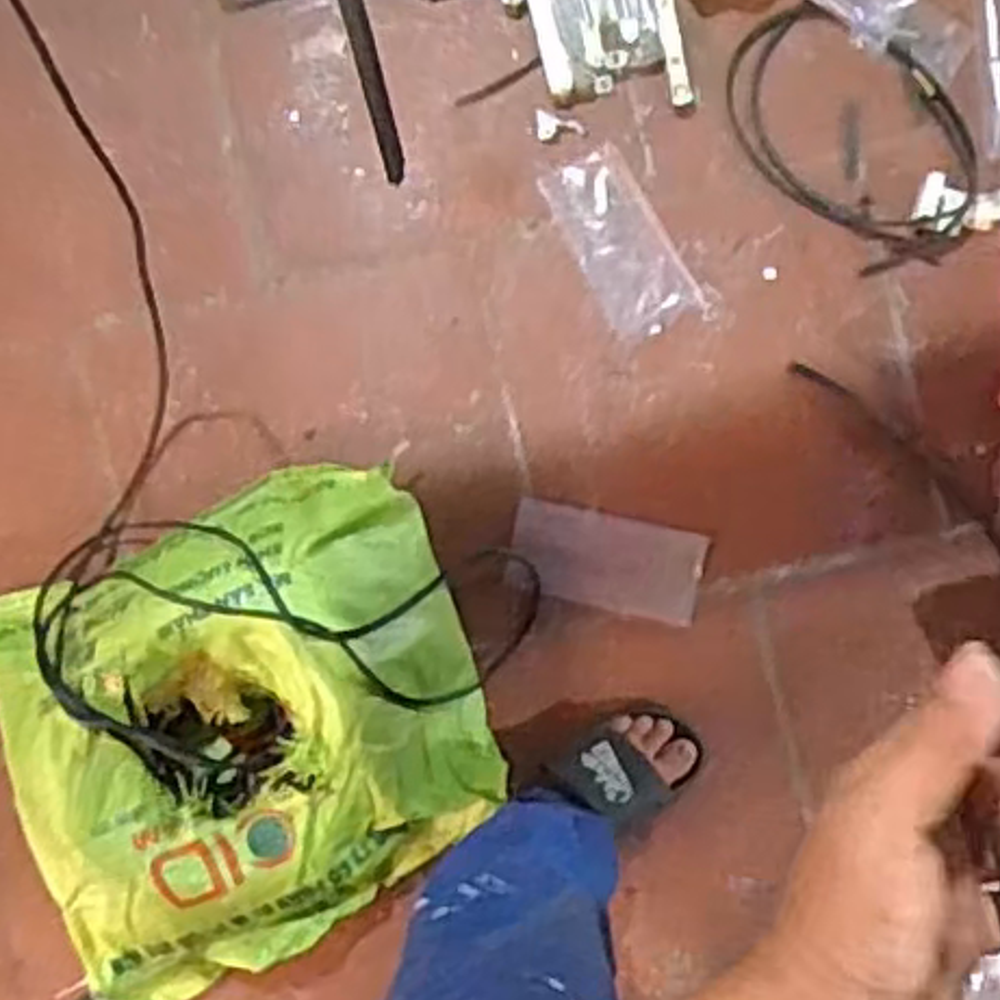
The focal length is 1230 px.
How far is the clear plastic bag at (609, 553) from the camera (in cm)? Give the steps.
Edges: (511, 540), (700, 584)
Actual span ≈ 19.5 cm
Span in the image = sqrt((700 - 511)^2 + (584 - 540)^2) = 194 px
Distance from the camera = focal length * actual span / span in the image = 1230 * 19.5 / 194 = 123.6 cm
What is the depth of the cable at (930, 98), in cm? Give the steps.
Edges: (746, 33), (968, 239)
Actual span ≈ 30.8 cm
Span in the image = sqrt((968 - 746)^2 + (239 - 33)^2) = 303 px
Distance from the camera = focal length * actual span / span in the image = 1230 * 30.8 / 303 = 125.0 cm
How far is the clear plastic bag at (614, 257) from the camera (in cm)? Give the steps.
Edges: (559, 163), (668, 328)
Actual span ≈ 20.1 cm
Span in the image = sqrt((668 - 559)^2 + (328 - 163)^2) = 198 px
Distance from the camera = focal length * actual span / span in the image = 1230 * 20.1 / 198 = 124.9 cm
